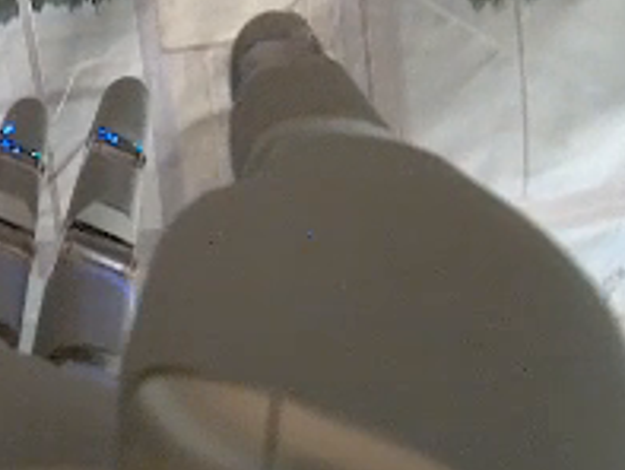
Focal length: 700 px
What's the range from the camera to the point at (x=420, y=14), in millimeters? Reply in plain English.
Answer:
From the lens, the point at (x=420, y=14) is about 563 millimeters away.
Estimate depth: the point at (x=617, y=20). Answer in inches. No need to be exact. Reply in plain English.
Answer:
The distance between the lens and the point at (x=617, y=20) is 23 inches.
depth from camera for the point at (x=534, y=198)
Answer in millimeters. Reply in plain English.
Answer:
The distance from the camera to the point at (x=534, y=198) is 620 millimeters.
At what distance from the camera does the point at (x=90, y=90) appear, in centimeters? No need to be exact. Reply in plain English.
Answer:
Along the camera's viewing axis, the point at (x=90, y=90) is 54 centimeters out.
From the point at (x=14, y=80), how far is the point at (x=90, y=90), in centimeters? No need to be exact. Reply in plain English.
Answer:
The real-world distance between the point at (x=14, y=80) and the point at (x=90, y=90) is approximately 6 centimeters.
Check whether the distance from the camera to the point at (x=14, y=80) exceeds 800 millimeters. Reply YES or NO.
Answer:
NO
